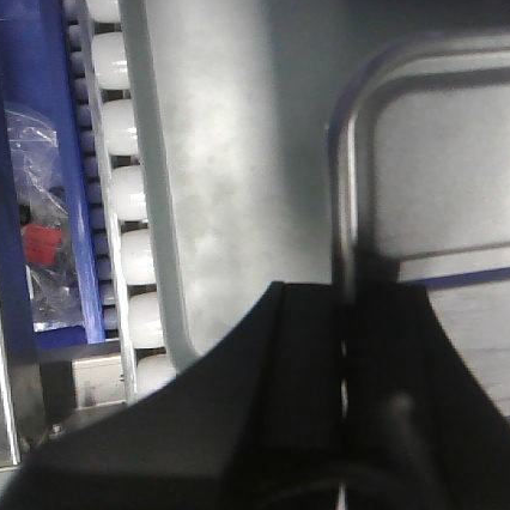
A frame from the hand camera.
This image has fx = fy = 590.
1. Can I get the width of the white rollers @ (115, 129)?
Just about 1.5 centimetres.
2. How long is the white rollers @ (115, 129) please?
My estimate is 3.0 centimetres.
